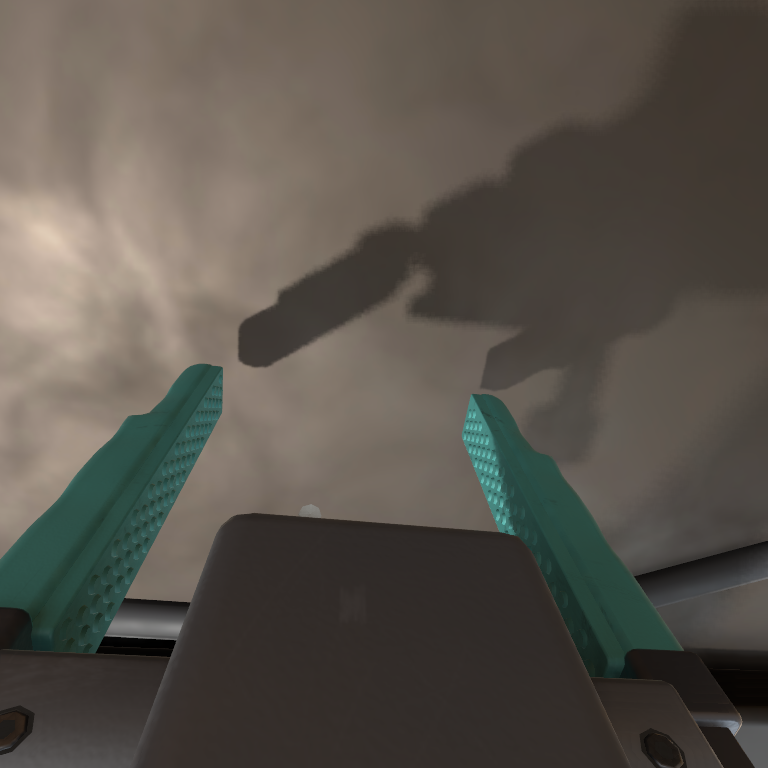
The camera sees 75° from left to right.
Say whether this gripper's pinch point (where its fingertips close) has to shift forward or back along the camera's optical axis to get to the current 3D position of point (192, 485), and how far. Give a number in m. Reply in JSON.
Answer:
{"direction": "forward", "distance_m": 0.038}

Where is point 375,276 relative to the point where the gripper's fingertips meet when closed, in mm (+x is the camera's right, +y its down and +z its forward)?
(9, -44, 8)

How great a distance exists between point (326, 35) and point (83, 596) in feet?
0.505

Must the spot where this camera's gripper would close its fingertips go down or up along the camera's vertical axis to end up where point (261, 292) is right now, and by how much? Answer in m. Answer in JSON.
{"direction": "up", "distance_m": 0.038}

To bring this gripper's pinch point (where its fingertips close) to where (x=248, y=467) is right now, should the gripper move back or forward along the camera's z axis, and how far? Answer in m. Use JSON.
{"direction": "forward", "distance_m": 0.036}

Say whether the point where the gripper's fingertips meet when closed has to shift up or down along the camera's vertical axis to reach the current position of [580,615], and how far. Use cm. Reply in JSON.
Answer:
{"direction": "down", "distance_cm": 3.4}

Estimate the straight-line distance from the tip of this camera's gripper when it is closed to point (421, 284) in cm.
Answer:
5.0

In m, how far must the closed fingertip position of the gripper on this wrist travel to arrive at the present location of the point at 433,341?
0.043

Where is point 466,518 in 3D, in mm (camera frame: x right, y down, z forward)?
(37, 60, 223)

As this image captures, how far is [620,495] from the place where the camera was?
0.224 meters

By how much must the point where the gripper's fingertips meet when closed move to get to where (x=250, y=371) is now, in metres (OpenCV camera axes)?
(-0.038, -0.011, 0.019)

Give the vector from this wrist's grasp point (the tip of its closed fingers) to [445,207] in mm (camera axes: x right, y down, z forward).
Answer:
(33, -65, 0)

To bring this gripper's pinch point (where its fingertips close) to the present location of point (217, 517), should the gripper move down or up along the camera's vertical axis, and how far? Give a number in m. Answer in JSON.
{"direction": "down", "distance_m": 0.050}

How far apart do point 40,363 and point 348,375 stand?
110 mm

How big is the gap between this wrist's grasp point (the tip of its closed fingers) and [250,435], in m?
0.053

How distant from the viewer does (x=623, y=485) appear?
0.222 m

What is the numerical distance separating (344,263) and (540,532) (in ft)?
0.361

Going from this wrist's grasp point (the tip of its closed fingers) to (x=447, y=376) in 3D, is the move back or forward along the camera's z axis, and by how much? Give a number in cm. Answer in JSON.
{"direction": "forward", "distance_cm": 2.6}

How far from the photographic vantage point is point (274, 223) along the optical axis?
16.7cm

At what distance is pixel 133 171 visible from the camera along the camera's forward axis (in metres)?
0.158
